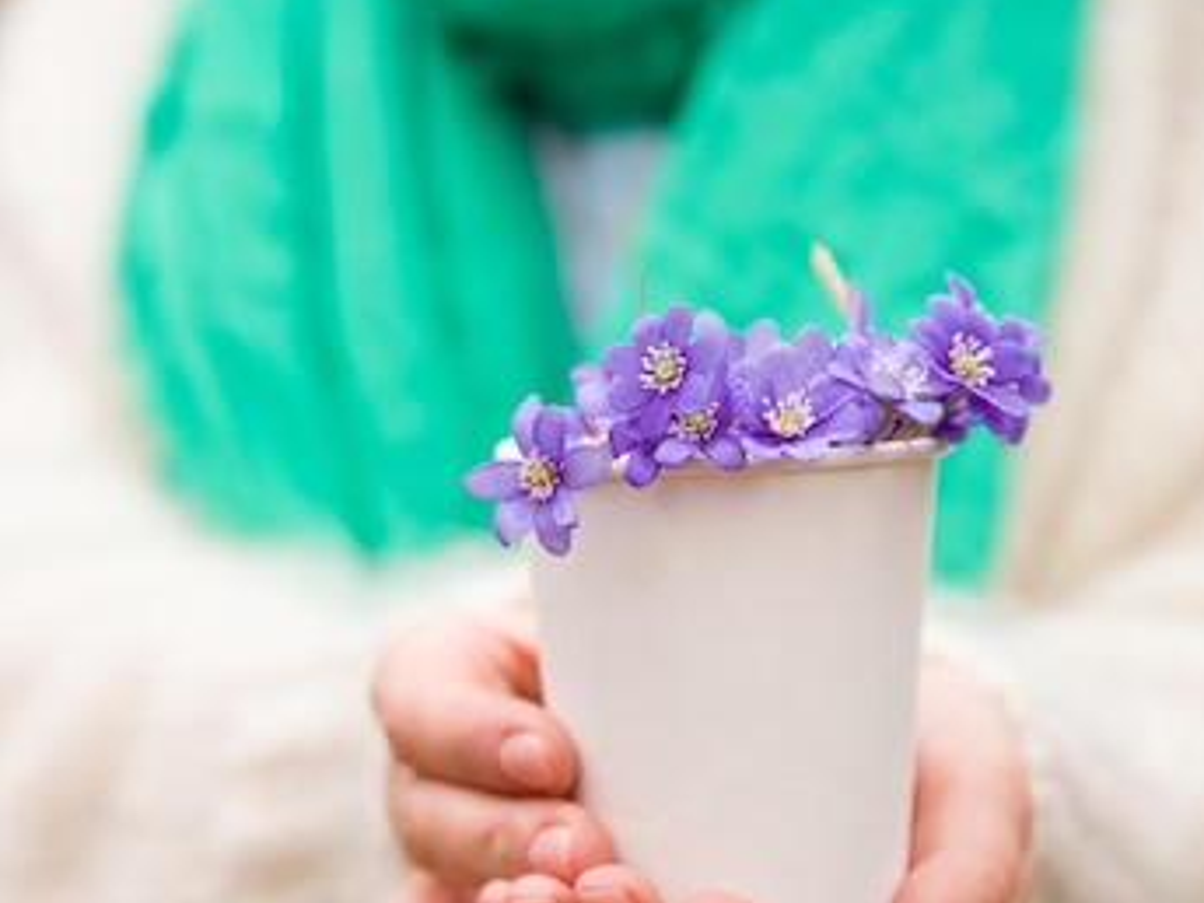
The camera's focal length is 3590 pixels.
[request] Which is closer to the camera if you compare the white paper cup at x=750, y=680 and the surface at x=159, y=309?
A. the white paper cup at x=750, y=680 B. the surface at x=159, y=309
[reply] A. the white paper cup at x=750, y=680
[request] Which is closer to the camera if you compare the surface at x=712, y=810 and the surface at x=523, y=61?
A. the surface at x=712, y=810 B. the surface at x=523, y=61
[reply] A. the surface at x=712, y=810
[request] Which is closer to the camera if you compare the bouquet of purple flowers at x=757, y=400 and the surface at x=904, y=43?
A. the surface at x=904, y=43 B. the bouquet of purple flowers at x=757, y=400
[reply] B. the bouquet of purple flowers at x=757, y=400
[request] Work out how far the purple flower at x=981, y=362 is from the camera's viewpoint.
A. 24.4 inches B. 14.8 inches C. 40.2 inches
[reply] A. 24.4 inches
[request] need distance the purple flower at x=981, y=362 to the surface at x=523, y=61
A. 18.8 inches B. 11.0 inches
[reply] B. 11.0 inches
